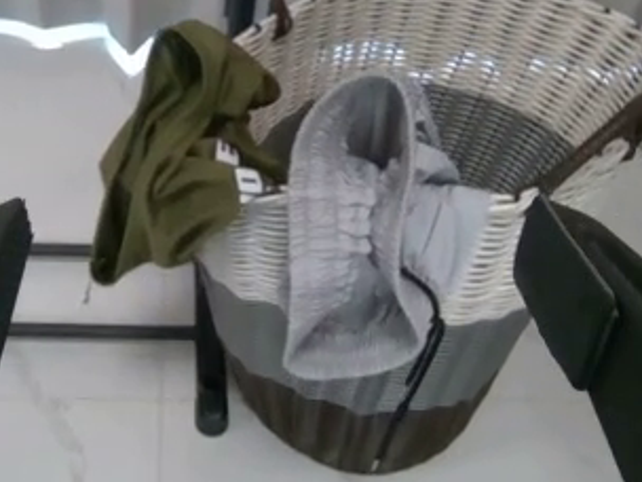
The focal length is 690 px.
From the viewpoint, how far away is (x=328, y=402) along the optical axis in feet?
2.392

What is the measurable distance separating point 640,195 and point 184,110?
43.23 inches

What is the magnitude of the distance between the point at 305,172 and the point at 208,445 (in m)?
0.491

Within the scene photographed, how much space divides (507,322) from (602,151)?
0.616ft

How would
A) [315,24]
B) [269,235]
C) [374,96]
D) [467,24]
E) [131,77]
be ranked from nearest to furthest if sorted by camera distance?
[374,96] → [269,235] → [315,24] → [467,24] → [131,77]

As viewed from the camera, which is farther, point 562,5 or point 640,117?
point 562,5

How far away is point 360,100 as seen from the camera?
451mm

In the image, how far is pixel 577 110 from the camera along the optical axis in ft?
2.780

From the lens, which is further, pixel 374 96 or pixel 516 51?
pixel 516 51

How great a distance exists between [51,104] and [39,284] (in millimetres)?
436

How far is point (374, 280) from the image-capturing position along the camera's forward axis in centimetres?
48.1

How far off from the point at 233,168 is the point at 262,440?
18.67 inches

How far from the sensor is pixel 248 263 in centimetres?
55.5

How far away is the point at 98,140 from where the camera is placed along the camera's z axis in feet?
3.843

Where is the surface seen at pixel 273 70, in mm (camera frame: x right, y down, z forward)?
(-47, -166, 669)

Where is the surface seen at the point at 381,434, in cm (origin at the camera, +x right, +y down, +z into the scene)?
(6.3, 21.0, 76.1)

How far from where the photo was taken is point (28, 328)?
0.870 m

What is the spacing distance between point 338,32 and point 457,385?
0.383 meters

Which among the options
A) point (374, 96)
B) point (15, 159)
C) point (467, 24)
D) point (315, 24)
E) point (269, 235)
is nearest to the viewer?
point (374, 96)

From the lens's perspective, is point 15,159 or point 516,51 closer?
point 516,51

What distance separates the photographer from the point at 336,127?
0.461m

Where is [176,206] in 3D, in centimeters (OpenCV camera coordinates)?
(-10.6, -2.5, 49.3)

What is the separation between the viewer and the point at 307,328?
1.552 feet
